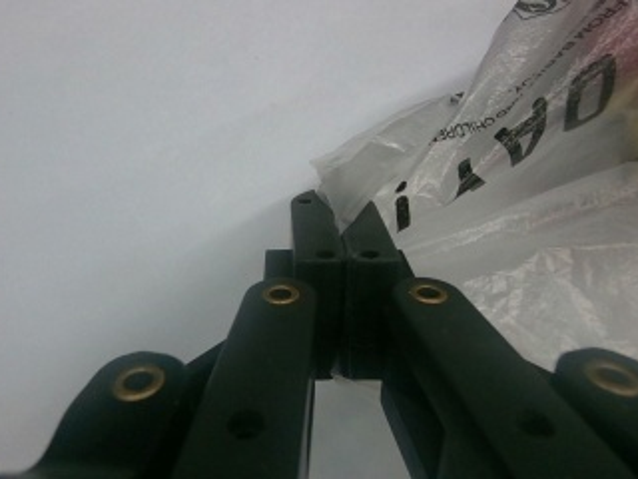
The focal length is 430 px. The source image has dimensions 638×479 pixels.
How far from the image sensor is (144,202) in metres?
0.171

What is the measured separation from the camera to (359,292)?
86 millimetres

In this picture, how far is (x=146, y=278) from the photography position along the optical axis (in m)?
0.155

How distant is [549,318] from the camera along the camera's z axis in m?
0.146

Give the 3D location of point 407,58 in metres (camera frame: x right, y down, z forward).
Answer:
(0.046, -0.094, 0.227)

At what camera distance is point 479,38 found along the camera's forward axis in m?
0.240

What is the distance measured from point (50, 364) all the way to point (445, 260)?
0.454 ft

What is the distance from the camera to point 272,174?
0.182 m

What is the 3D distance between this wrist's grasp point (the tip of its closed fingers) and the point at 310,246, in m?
0.021

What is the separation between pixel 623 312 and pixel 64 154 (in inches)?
8.78

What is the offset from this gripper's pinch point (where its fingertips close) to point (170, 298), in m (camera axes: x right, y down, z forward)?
(-0.058, 0.019, 0.040)

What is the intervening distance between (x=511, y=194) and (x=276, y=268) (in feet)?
0.357

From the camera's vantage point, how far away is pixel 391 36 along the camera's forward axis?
23.7cm

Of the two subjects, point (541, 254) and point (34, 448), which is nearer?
point (34, 448)

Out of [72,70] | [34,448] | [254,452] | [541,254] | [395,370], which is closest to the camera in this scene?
[254,452]

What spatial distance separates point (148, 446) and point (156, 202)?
0.445 feet

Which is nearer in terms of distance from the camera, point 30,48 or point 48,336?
point 48,336

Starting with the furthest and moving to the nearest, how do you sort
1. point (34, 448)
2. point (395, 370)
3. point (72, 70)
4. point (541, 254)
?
point (72, 70)
point (541, 254)
point (34, 448)
point (395, 370)

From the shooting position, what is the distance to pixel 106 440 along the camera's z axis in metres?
0.050

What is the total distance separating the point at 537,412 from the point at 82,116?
0.685 ft

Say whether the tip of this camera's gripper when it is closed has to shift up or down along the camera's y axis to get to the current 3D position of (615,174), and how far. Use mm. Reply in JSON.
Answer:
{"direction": "up", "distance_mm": 28}

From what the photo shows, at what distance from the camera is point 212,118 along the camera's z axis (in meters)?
0.197

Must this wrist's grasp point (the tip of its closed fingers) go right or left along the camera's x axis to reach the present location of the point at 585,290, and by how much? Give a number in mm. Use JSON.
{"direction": "right", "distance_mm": 87}

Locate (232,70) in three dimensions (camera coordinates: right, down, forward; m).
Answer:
(-0.044, -0.084, 0.214)

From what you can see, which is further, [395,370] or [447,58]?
[447,58]

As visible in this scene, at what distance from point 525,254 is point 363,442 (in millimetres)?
87

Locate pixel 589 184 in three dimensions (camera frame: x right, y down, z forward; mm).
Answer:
(106, -21, 173)
